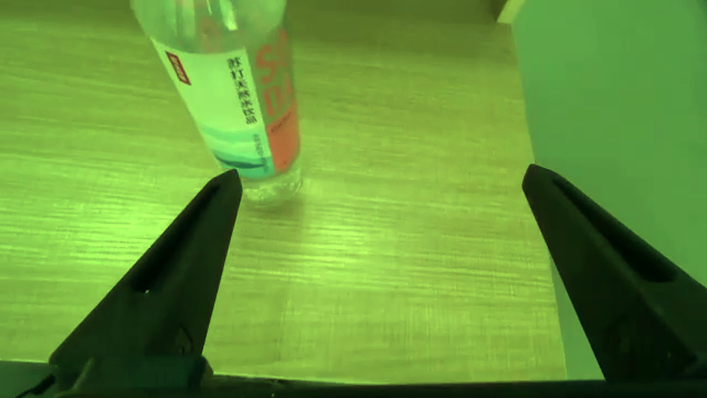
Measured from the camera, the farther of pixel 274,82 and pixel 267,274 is pixel 267,274.
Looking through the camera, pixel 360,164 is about 0.30 m away.
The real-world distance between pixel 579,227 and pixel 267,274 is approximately 0.21 m.
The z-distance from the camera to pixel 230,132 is 0.18 m.
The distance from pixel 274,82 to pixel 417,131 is 0.18 m.
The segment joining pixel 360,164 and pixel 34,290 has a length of 0.25 m.
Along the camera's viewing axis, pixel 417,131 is 0.32 m out.
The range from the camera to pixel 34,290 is 0.24 m.
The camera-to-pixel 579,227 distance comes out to 0.09 m.
